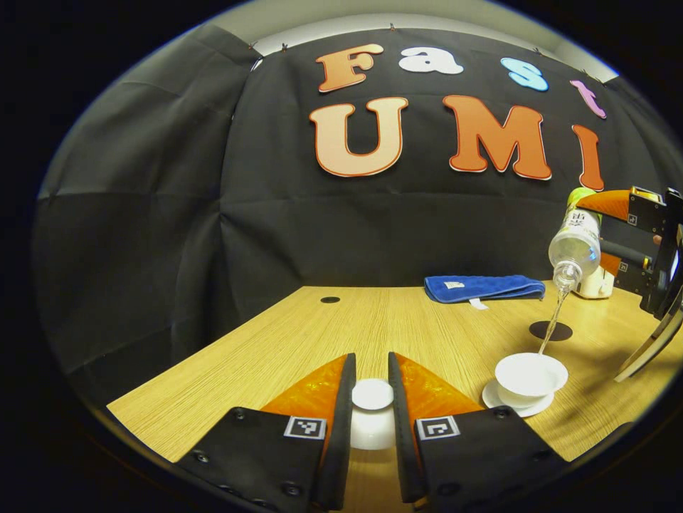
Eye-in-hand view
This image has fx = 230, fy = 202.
I want to know how far the white teacup lid at x=373, y=393 is from the wooden table at x=311, y=335. Give it in cm.
My estimate is 33.1 cm.
How far is the folded blue cloth at x=484, y=288 from me, looking through this camera? Give it in cm.
Estimated at 54.4 cm.
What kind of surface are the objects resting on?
They are resting on a light wooden table.
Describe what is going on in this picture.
One gripper holds a small white object in the foreground while another gripper on the right tips a clear bottle to pour liquid into a white bowl.
How far off is the surface at x=325, y=168 from whoever took this picture? Give it in cm.
That's 67.1 cm.
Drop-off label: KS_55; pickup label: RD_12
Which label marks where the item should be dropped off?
KS_55
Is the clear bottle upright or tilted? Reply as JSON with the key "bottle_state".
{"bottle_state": "tilted"}
